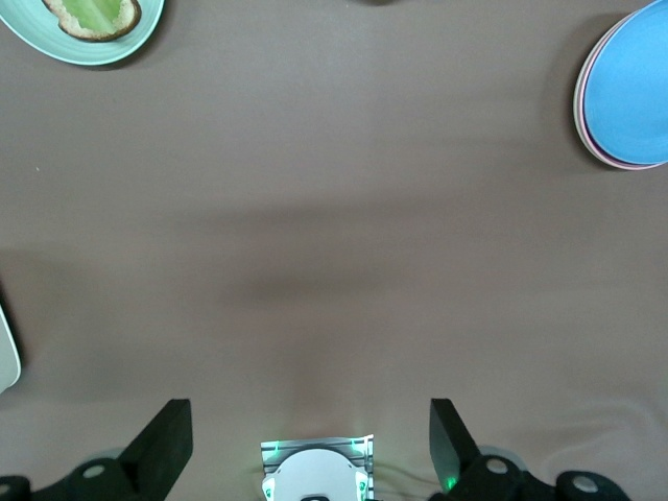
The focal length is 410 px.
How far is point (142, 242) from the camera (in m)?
0.56
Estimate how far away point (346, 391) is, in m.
0.67
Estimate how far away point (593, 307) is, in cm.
64.4
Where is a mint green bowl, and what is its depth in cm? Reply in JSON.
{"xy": [28, 18], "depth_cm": 45.3}
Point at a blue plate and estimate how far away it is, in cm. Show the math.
Position in the image: (627, 84)
Endpoints: (625, 23), (625, 161)
Size in the image = 161 - 23 = 138 px
Real size: about 17.0 cm
Distance from the camera = focal length * real size / size in the image = 410 * 17.0 / 138 = 50.5 cm
